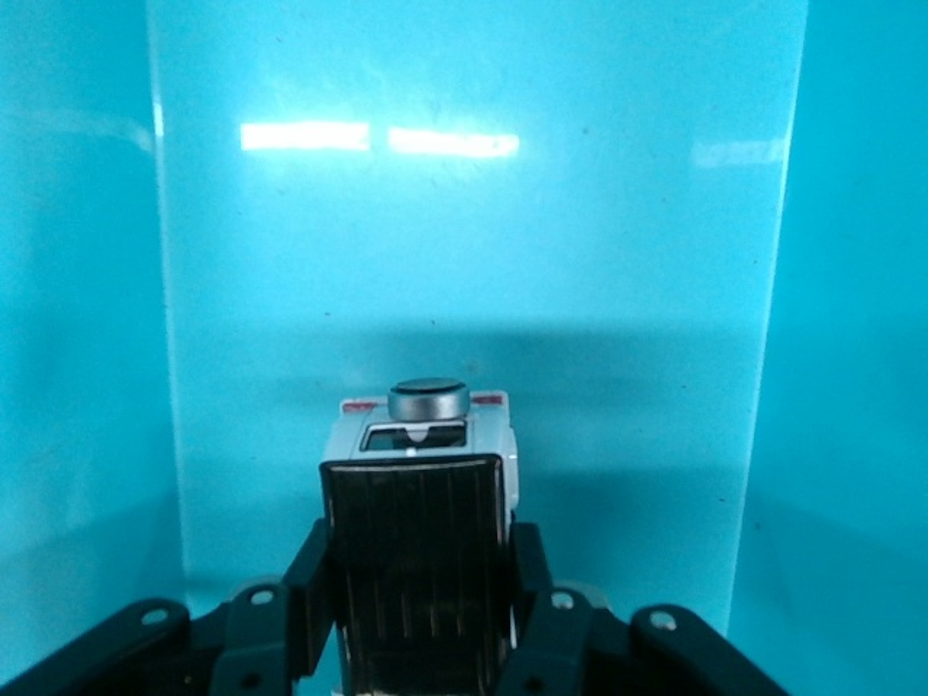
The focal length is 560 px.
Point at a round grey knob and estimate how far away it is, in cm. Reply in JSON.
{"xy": [428, 398], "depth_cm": 15.0}
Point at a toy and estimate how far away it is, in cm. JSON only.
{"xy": [416, 537], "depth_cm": 13.9}
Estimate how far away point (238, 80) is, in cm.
18.6
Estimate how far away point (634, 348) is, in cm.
20.8
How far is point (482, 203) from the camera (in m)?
0.196
